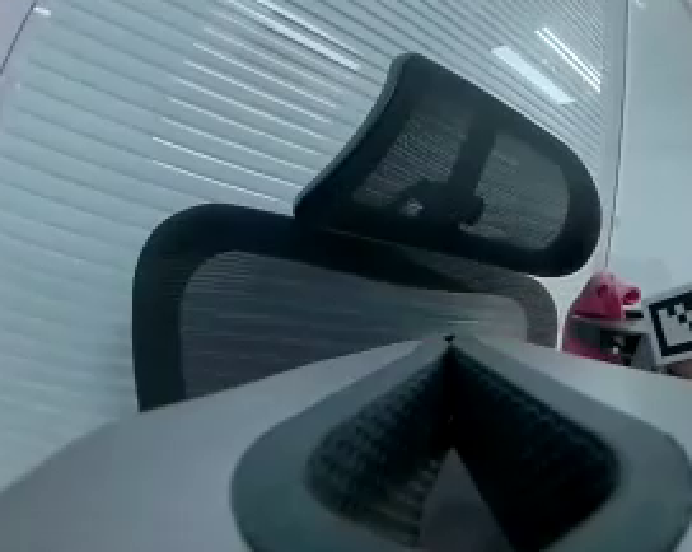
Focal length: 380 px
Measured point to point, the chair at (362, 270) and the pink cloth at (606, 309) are 0.276 m apart.
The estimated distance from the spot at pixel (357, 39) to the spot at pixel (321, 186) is 0.301 m.
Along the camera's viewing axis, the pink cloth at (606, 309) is 0.383 m out.
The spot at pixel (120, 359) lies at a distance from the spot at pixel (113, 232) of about 0.127 m.
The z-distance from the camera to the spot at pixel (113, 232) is 0.378 m.
